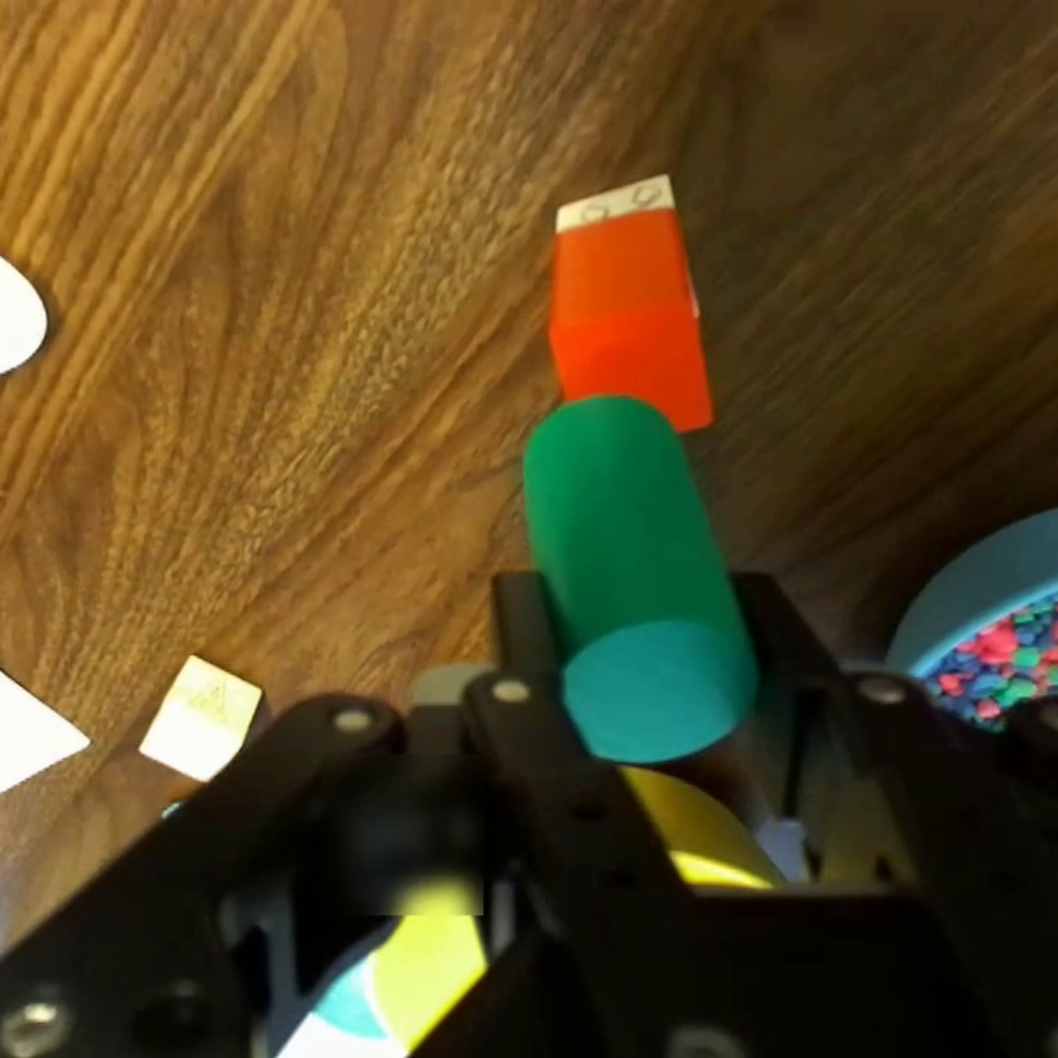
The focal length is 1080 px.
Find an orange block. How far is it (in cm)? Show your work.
Position in the image: (625, 318)
Opposite edges: (551, 328), (693, 300)
Span in pixels = sqrt((693 - 551)^2 + (328 - 300)^2) = 145 px
True span ≈ 2.9 cm
Distance = focal length * true span / span in pixels = 1080 * 2.9 / 145 = 21.6 cm
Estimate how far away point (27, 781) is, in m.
0.463
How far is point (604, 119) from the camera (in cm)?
28.0
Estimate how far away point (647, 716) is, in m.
0.148
